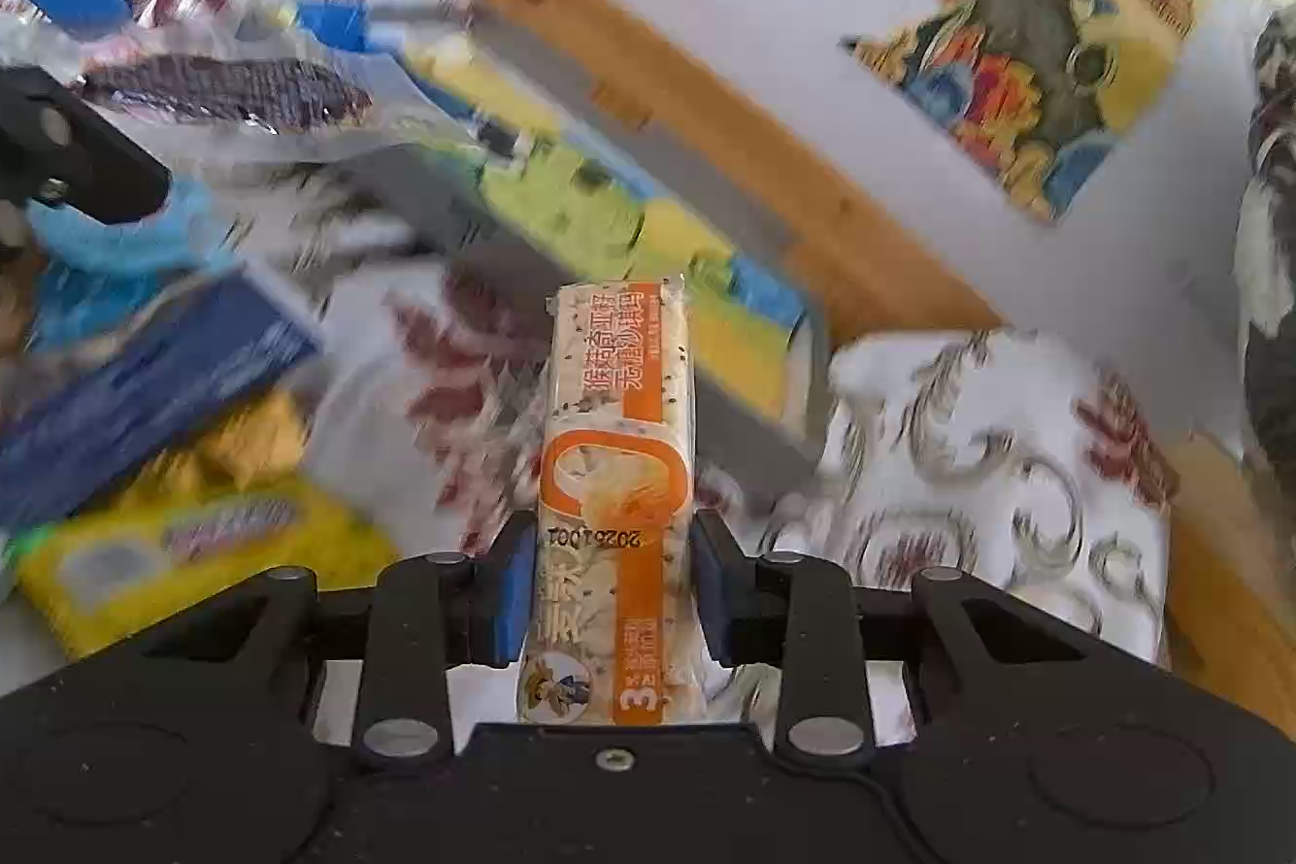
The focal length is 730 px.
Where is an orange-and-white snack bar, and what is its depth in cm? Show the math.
Pixel: (615, 451)
Edges: (539, 506), (693, 501)
Size in the image = sqrt((693 - 539)^2 + (506 - 501)^2) = 154 px
Actual size: about 3.0 cm
Depth = focal length * actual size / size in the image = 730 * 3.0 / 154 = 14.2 cm
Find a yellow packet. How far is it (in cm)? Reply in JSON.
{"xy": [198, 540], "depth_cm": 16.2}
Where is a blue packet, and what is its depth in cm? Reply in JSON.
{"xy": [143, 391], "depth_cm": 18.0}
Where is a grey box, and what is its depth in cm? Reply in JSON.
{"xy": [607, 201], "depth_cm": 47.9}
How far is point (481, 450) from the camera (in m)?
0.258
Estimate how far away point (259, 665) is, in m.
0.063
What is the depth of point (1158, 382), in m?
0.542
